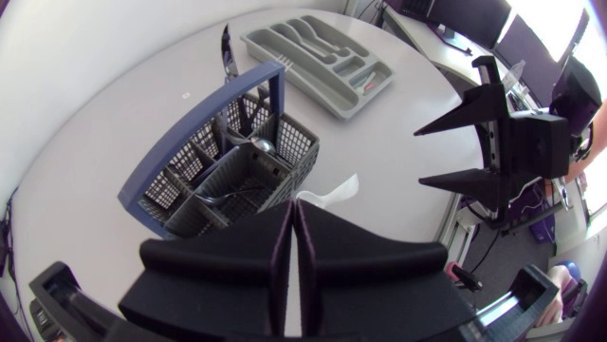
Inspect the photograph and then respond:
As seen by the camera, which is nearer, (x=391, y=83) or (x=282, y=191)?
(x=282, y=191)

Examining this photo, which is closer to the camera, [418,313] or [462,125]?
[418,313]

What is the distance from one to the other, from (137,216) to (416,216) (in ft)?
1.473

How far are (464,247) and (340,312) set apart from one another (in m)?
0.459

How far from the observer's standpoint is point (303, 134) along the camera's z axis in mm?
297

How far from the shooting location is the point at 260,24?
64.6 cm

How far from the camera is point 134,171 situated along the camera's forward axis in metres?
0.133

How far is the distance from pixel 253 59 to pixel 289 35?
13.8 centimetres

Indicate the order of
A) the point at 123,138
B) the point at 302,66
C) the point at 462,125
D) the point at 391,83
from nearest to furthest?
the point at 462,125
the point at 123,138
the point at 302,66
the point at 391,83

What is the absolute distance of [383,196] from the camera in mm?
385

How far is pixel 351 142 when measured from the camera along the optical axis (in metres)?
0.436

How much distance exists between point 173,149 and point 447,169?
55.9cm

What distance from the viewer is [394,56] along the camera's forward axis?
2.165 ft

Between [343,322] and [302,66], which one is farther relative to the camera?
[302,66]

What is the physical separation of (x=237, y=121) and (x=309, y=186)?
0.548 ft

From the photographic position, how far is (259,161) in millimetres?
293

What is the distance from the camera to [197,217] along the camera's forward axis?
10.26 inches

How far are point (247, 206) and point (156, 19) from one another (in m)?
0.604

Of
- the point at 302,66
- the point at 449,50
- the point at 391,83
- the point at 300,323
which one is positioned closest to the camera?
the point at 300,323

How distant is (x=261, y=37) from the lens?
540 millimetres

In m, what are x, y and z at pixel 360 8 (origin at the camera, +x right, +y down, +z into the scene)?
(0.426, -0.943, 1.102)

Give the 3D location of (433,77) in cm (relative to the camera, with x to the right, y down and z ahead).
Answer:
(52.3, -29.1, 64.7)

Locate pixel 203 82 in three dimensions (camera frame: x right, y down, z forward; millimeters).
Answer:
(-224, -178, 474)
